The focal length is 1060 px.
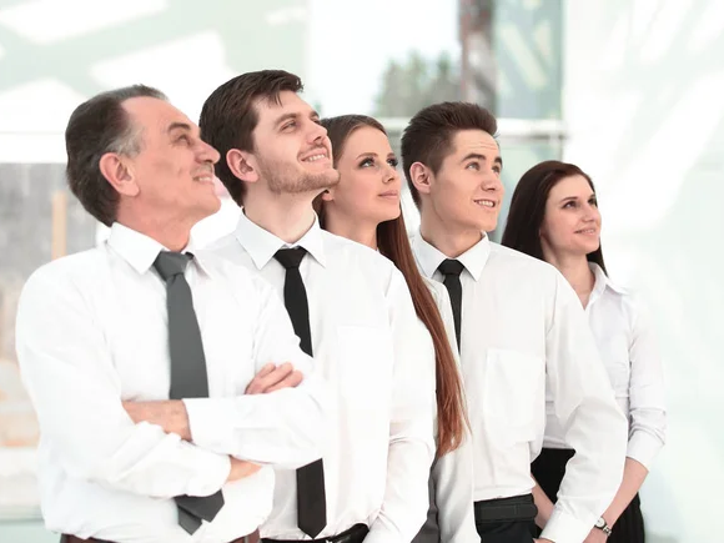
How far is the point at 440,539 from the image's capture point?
2.86 metres

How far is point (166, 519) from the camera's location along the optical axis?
2013 millimetres

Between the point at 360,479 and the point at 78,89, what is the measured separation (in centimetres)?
374

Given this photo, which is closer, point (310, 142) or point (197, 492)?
point (197, 492)

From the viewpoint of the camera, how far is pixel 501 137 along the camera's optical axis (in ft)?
19.6

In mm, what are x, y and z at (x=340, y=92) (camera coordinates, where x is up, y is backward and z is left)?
(976, -5813, 119)

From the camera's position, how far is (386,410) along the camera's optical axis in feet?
8.49

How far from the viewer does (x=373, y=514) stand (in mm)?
2559

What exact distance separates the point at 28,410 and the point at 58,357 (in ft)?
11.5

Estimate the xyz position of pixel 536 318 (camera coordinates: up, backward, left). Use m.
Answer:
(-0.14, -3.11, -0.51)

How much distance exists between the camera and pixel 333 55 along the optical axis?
5.83m

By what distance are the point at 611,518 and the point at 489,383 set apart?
858 millimetres

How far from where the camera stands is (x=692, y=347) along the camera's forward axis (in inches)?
227

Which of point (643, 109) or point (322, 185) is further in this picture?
point (643, 109)

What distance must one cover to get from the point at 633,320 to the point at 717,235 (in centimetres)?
228

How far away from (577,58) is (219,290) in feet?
14.1

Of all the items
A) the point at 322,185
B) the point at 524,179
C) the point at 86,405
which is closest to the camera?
the point at 86,405

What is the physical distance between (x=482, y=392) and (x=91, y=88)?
3.43 meters

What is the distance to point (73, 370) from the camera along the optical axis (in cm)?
198

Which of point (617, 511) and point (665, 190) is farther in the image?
point (665, 190)

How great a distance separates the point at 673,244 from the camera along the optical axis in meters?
5.90

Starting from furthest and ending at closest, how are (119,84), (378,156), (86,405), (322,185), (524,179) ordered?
(119,84), (524,179), (378,156), (322,185), (86,405)

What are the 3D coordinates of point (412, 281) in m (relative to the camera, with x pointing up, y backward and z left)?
(-0.03, -2.94, -0.14)
